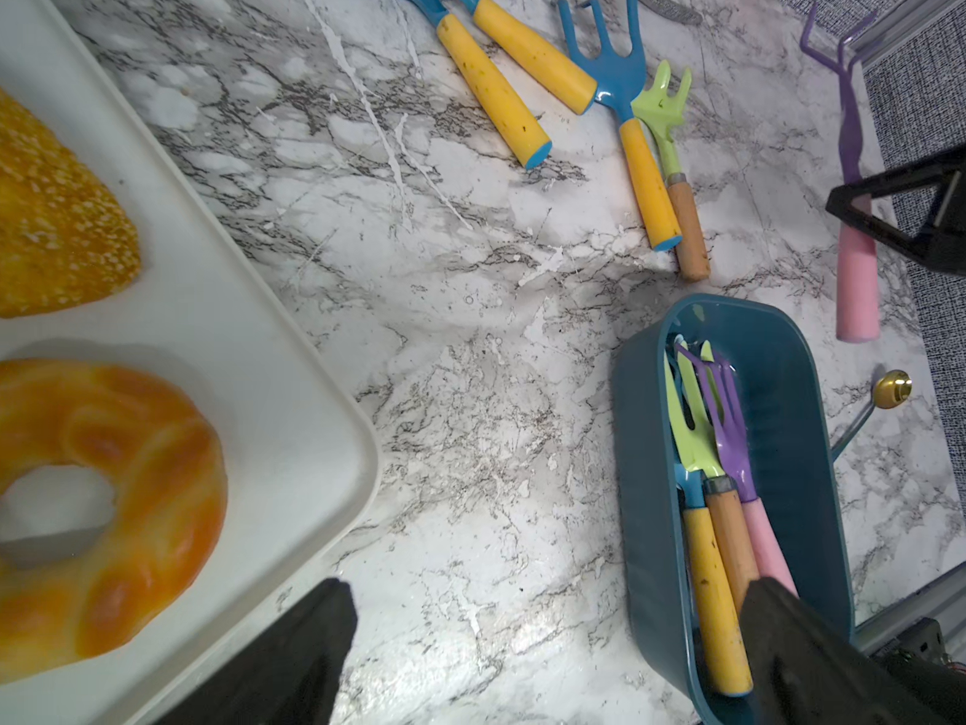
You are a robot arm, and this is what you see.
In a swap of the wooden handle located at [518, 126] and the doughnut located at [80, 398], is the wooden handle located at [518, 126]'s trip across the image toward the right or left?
left
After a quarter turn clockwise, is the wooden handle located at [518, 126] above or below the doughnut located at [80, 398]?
below
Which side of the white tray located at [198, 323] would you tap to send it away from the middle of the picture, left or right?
right
